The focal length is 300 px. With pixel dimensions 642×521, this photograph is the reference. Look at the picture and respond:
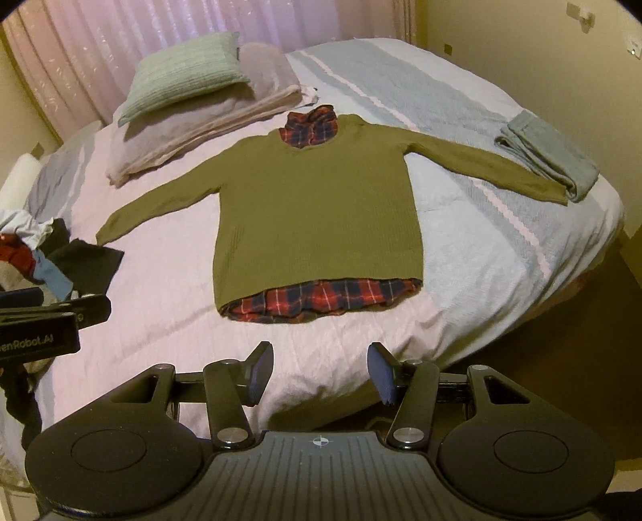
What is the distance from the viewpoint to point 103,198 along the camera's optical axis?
0.81m

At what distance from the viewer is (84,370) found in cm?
47.9

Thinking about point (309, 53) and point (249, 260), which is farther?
point (309, 53)

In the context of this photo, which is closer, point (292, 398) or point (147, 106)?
point (292, 398)

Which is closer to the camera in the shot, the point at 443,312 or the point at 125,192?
the point at 443,312

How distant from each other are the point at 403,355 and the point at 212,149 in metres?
0.81

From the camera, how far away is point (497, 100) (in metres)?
0.76

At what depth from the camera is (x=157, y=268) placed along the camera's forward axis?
61.1cm

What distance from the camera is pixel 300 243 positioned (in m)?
0.58

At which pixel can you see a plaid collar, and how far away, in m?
[311, 126], 0.822 m

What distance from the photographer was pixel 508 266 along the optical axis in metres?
0.49

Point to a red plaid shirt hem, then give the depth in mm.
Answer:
[325,301], 506 mm

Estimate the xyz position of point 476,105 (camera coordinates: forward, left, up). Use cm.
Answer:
(76.0, -53.7, 57.3)

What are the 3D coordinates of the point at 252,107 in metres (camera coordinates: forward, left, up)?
(0.866, 0.211, 0.569)

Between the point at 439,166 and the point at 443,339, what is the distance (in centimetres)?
43.3

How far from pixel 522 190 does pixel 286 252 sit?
566mm

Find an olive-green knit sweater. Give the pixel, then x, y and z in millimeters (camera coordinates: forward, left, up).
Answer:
(317, 217), at (612, -4, 124)

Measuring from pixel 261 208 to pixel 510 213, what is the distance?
1.862ft

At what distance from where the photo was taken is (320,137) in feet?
2.57

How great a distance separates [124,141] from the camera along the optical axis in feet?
2.53
